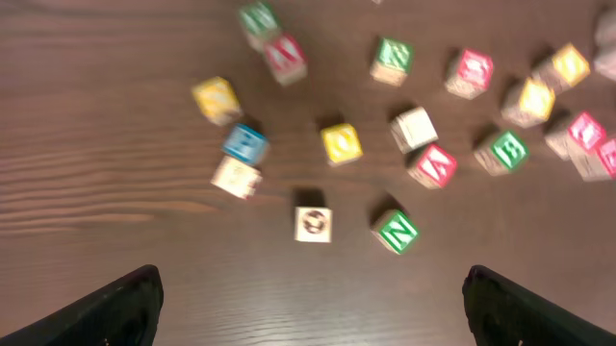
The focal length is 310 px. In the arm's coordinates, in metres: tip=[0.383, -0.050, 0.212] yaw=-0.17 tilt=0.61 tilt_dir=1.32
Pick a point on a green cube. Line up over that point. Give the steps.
Green cube: at (395, 231)
Going straight down, the gripper lands at: (296, 240)
Gap right in the picture ≈ 0.088 m
Gap up in the picture ≈ 0.011 m
Picture right, in the arm's axes = (cos(yaw), sin(yaw)) = (cos(-0.17), sin(-0.17)) = (0.986, -0.169)
Picture up, in the arm's axes = (-sin(yaw), cos(yaw)) = (0.169, 0.986)
Move = gap right × picture right + gap up × picture up = 0.088 × (0.986, -0.169) + 0.011 × (0.169, 0.986) = (0.089, -0.004) m
New position = tip + move = (0.383, -0.050) + (0.089, -0.004) = (0.472, -0.054) m
Length of the move = √(0.089² + (-0.004)²) = 0.089 m
Lined up before moving (within 0.02 m)? 0.089 ≥ 0.02, so no
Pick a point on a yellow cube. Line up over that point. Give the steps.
Yellow cube: at (341, 139)
Going straight down, the gripper lands at: (296, 240)
Gap right in the picture ≈ 0.039 m
Gap up in the picture ≈ 0.095 m
Picture right, in the arm's axes = (cos(yaw), sin(yaw)) = (cos(-0.17), sin(-0.17)) = (0.986, -0.169)
Picture up, in the arm's axes = (-sin(yaw), cos(yaw)) = (0.169, 0.986)
Move = gap right × picture right + gap up × picture up = 0.039 × (0.986, -0.169) + 0.095 × (0.169, 0.986) = (0.055, 0.087) m
New position = tip + move = (0.383, -0.050) + (0.055, 0.087) = (0.438, 0.037) m
Length of the move = √(0.055² + 0.087²) = 0.103 m
Lined up before moving (within 0.02 m)? 0.103 ≥ 0.02, so no
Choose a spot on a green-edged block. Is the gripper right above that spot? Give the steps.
Green-edged block: at (510, 149)
Going straight down, the gripper lands at: (296, 240)
Gap right in the picture ≈ 0.204 m
Gap up in the picture ≈ 0.089 m
Picture right, in the arm's axes = (cos(yaw), sin(yaw)) = (cos(-0.17), sin(-0.17)) = (0.986, -0.169)
Picture up, in the arm's axes = (-sin(yaw), cos(yaw)) = (0.169, 0.986)
Move = gap right × picture right + gap up × picture up = 0.204 × (0.986, -0.169) + 0.089 × (0.169, 0.986) = (0.216, 0.053) m
New position = tip + move = (0.383, -0.050) + (0.216, 0.053) = (0.599, 0.003) m
Length of the move = √(0.216² + 0.053²) = 0.222 m
Lined up (within 0.02 m)? 0.222 ≥ 0.02, so no
